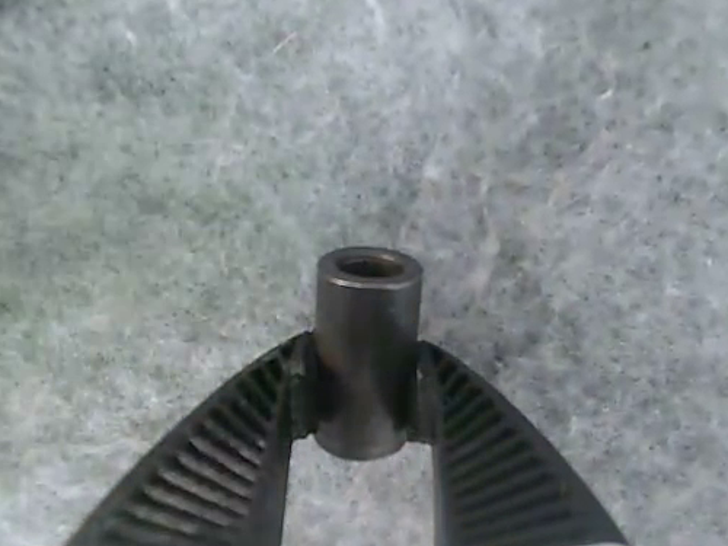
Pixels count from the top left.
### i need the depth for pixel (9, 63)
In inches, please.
It's about 5.1 inches away.

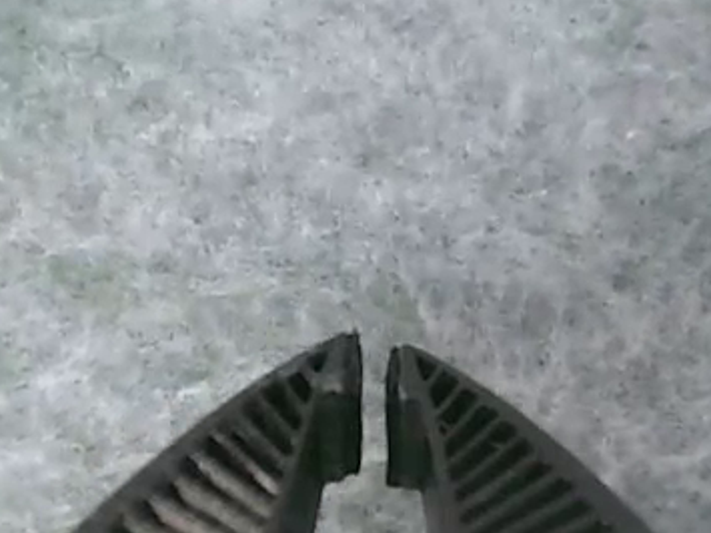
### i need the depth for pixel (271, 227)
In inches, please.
It's about 5.8 inches away.

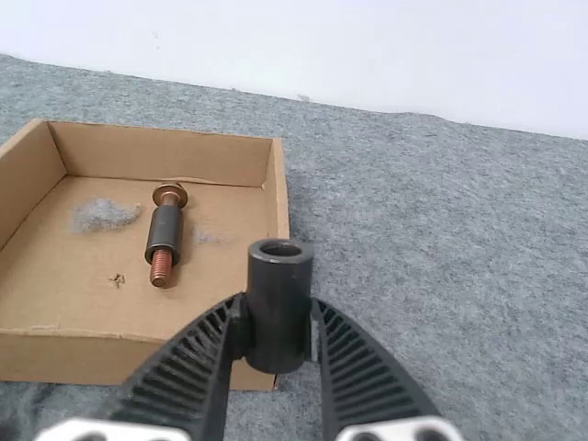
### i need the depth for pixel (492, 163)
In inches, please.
It's about 13.4 inches away.

